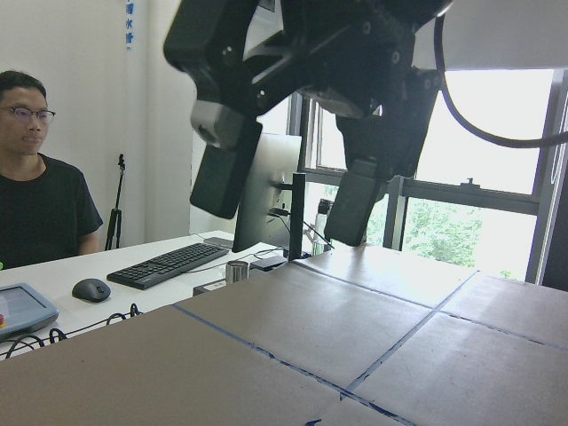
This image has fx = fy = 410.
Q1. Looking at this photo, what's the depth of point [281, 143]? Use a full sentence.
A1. Relative to the camera, point [281, 143] sits at a depth of 125.6 centimetres.

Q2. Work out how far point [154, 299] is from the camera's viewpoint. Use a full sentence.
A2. In camera coordinates, point [154, 299] has a depth of 107.5 centimetres.

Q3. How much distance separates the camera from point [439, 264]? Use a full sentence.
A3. Point [439, 264] sits 126.3 centimetres from the camera.

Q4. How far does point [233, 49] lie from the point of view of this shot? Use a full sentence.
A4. From the lens, point [233, 49] is about 21.5 centimetres away.

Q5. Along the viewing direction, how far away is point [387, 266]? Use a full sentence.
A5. Judging by eye, point [387, 266] is 119.0 centimetres from the camera.

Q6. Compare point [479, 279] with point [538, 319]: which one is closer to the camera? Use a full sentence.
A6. Between point [479, 279] and point [538, 319], the one closer to the camera is point [538, 319].

